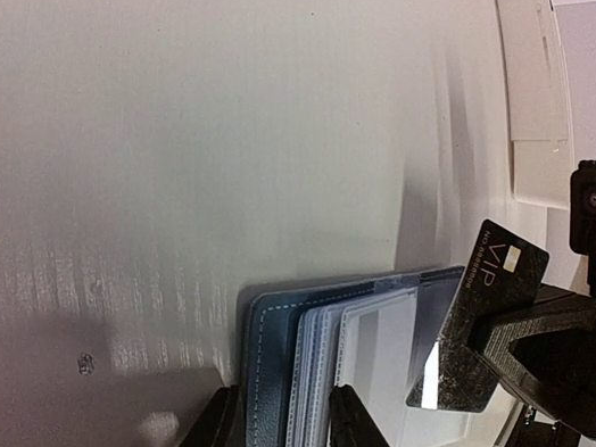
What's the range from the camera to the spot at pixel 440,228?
0.197 metres

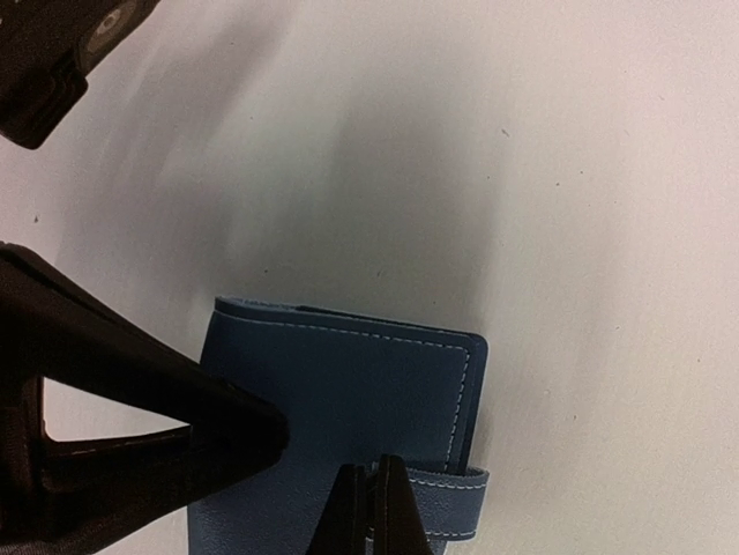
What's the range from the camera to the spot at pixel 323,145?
0.129 metres

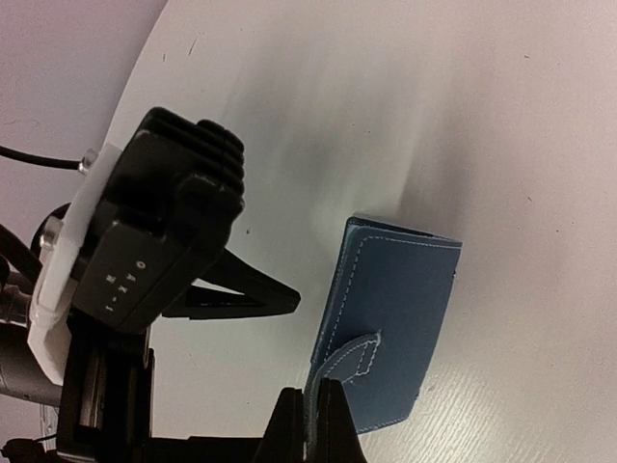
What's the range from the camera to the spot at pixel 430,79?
0.202 metres

